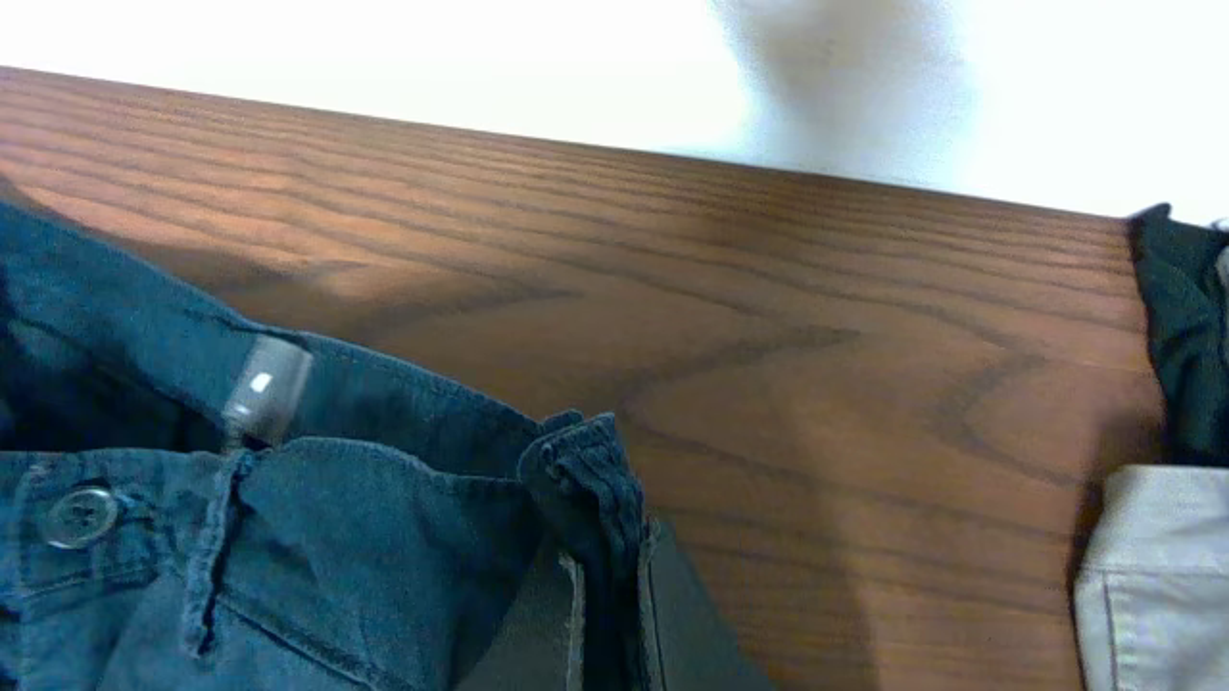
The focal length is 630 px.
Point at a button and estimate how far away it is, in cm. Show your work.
Position in the image: (79, 517)
Opposite edges: (64, 496), (94, 540)
Size in the image = √((94 − 64)² + (540 − 496)²) = 53 px
Real size ≈ 1.7 cm
Depth = focal length × real size / size in the image = 630 × 1.7 / 53 = 20.2 cm
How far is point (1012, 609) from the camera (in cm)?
22.9
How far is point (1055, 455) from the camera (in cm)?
24.1
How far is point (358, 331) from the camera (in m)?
0.243
